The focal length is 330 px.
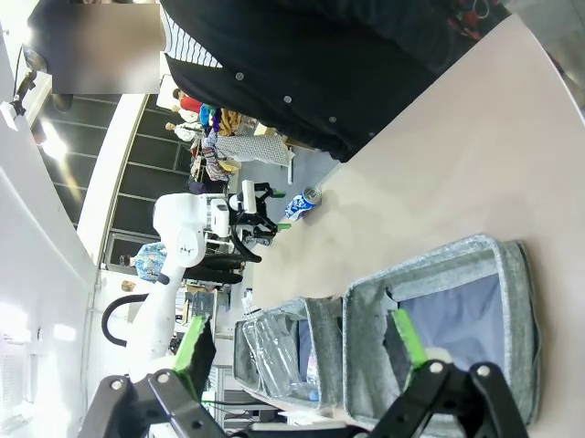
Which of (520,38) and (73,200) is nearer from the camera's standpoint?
(520,38)

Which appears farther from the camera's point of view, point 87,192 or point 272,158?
point 87,192

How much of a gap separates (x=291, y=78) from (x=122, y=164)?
602.6cm

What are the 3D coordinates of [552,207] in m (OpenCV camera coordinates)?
(0.294, -0.019, 0.292)

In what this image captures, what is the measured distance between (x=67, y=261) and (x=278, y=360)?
4.110 metres

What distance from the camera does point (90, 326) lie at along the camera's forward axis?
472.1 centimetres

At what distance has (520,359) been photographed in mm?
244

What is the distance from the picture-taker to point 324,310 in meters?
0.591

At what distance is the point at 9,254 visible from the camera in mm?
2037

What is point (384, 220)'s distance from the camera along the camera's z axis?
594 mm

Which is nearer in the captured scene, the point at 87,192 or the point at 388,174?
the point at 388,174

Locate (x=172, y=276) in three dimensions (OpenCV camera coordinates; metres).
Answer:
(-0.288, 0.123, 0.745)

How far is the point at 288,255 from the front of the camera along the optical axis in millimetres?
1001

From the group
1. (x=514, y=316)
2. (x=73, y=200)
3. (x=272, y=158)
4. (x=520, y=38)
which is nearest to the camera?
(x=514, y=316)

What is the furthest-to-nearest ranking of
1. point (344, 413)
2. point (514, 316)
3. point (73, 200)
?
point (73, 200)
point (344, 413)
point (514, 316)

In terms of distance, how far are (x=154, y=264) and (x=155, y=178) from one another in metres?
2.471

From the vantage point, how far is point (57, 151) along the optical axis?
14.876ft

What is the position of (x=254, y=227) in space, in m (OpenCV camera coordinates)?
(-0.096, 0.008, 0.823)

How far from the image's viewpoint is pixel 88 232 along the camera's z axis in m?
5.031

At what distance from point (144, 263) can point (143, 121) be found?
3373 mm

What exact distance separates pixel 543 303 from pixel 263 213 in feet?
2.197

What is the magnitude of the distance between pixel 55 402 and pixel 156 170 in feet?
15.278

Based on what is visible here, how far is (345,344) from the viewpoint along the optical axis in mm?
487
